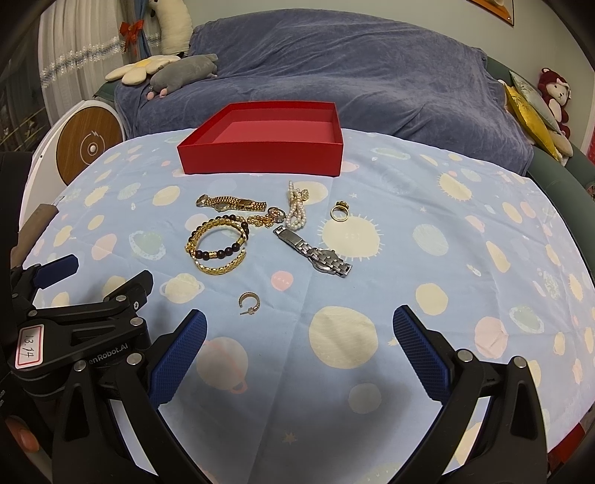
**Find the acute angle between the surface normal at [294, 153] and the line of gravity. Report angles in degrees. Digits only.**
88

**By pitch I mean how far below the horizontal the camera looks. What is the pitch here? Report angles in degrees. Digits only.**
48

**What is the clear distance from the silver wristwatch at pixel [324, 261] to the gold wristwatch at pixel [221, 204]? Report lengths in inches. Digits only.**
1.5

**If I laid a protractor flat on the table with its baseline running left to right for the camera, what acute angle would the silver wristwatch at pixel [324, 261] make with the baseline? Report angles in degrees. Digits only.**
33

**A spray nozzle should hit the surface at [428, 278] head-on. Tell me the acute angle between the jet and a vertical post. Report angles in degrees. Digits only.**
0

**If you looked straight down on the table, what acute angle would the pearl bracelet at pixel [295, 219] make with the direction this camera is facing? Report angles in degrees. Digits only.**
4

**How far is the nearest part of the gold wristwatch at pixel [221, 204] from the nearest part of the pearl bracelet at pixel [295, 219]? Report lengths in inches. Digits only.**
1.1

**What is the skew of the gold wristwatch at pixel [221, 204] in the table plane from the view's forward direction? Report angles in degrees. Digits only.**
81

